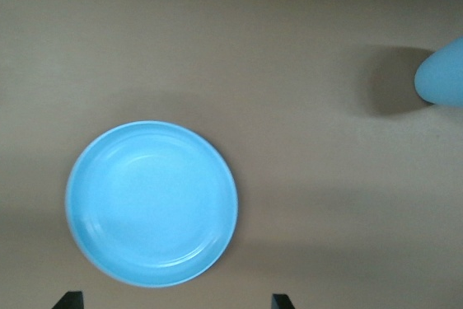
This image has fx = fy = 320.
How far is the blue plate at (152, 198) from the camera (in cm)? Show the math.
Real span ≈ 20.1 cm
Opposite edges: (66, 204), (236, 204)
Apparent span = 236 - 66 = 170 px
Distance from the camera = focal length * real span / apparent span = 320 * 20.1 / 170 = 37.8 cm
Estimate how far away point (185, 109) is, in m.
0.374
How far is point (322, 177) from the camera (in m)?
0.383
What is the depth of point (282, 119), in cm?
37.3
